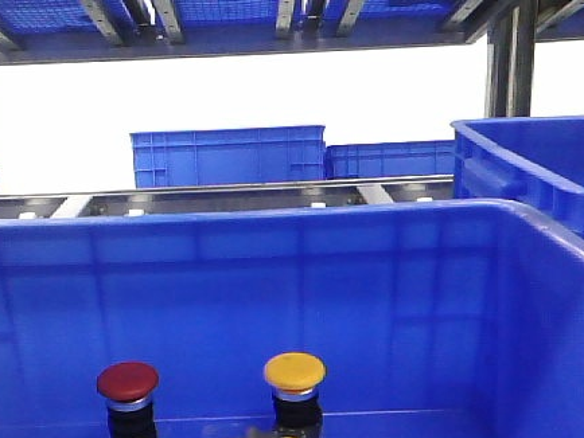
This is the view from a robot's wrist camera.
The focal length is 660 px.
Give me the width of the yellow button at (294, 372), please. Measure in centimeters.
=> 3.8
How wide does the red button at (128, 384) measure (centimeters)?
=> 3.8
